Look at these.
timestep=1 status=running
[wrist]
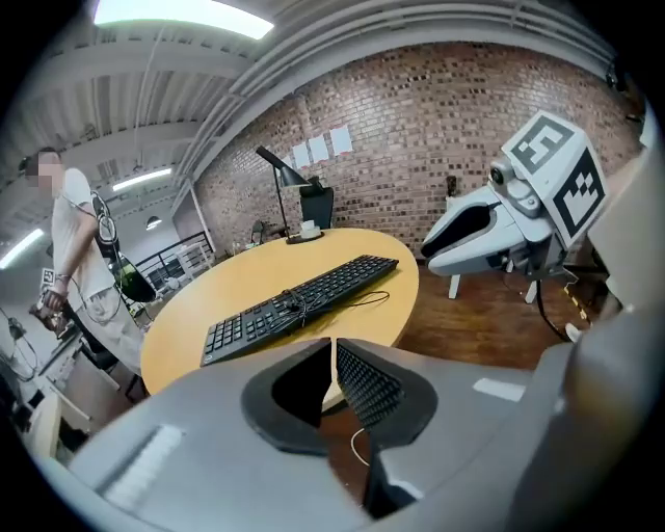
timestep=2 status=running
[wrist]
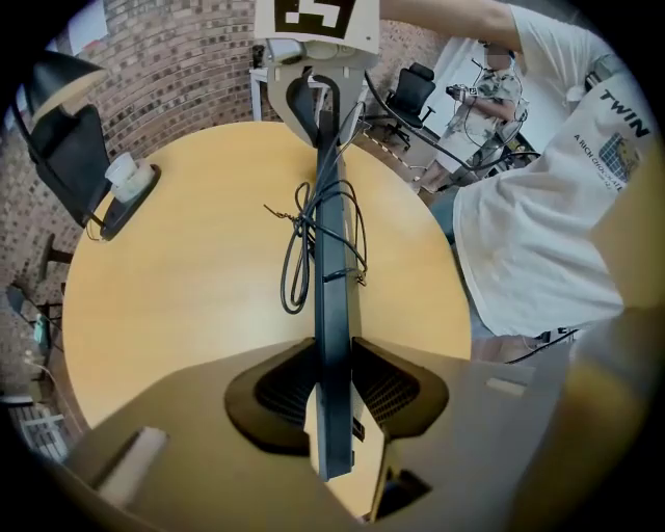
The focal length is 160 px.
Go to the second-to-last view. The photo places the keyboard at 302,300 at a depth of 30.4 cm.
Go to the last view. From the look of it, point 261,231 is 23.3 cm from the camera.
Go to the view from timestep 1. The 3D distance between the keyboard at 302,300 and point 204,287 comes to 56.3 cm.
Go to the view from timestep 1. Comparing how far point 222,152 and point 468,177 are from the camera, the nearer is point 468,177.
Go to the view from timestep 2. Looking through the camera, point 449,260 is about 28.8 cm away.
